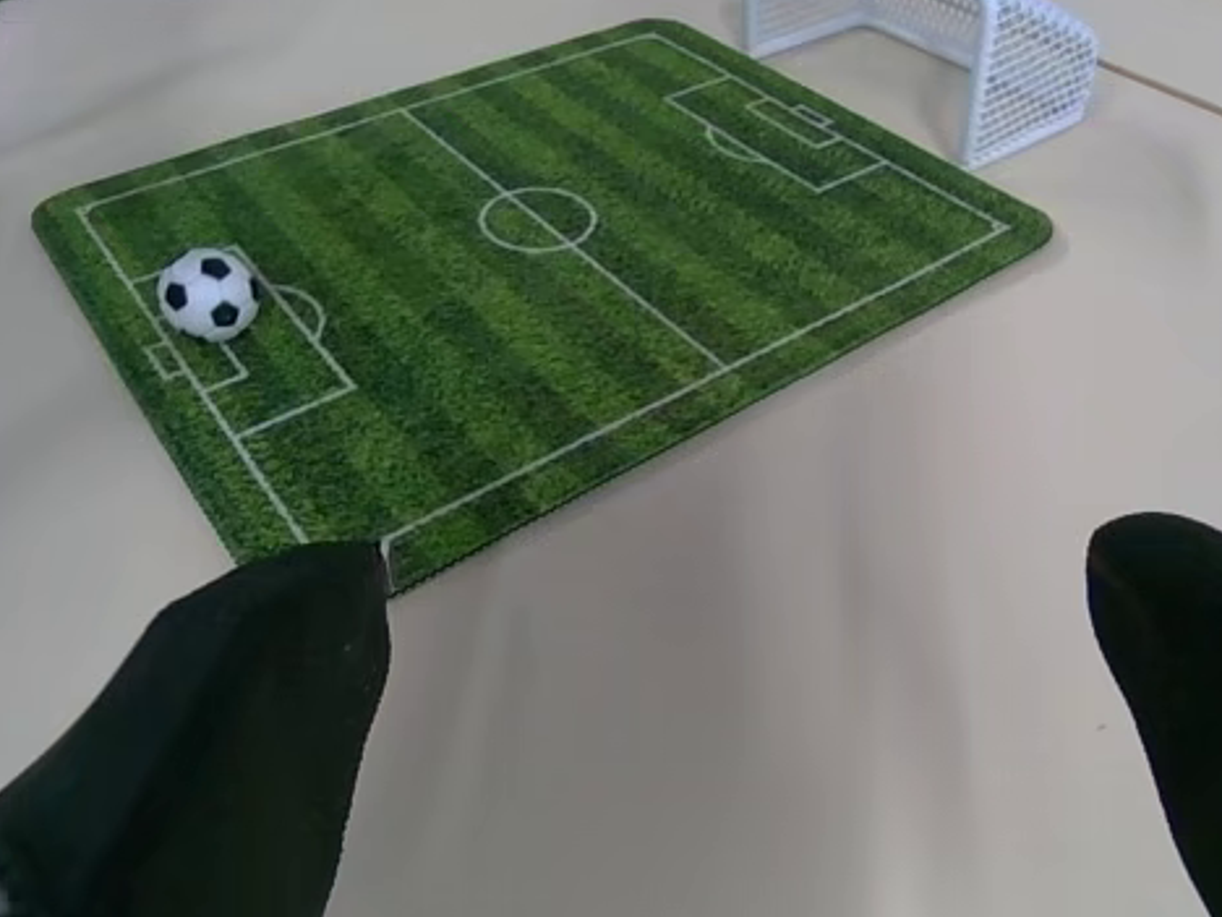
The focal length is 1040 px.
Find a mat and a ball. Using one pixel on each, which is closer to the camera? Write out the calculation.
Mat: pixel (533, 267), depth ≈ 27.9 cm
Ball: pixel (210, 288), depth ≈ 25.0 cm
Comparison: 25.0 < 27.9
Answer: ball
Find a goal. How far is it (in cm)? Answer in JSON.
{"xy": [928, 11], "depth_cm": 38.5}
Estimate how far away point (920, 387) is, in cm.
24.6
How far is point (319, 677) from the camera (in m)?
0.082
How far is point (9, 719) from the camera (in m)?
0.183
